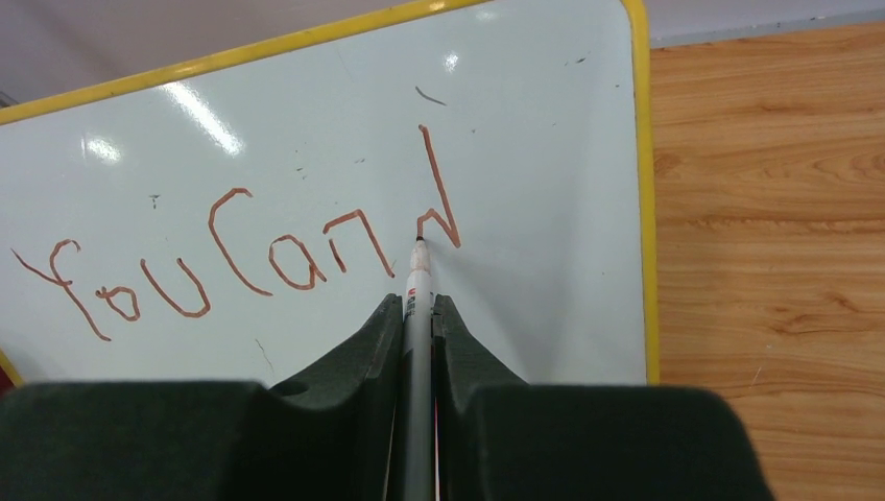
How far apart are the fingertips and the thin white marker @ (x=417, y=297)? 0.8 centimeters
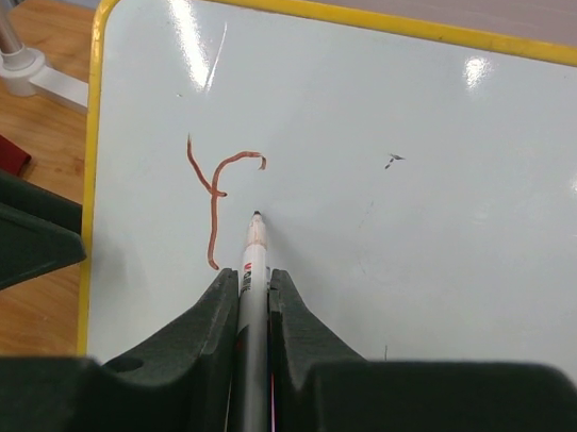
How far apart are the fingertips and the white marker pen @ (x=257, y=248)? 1.7 centimeters
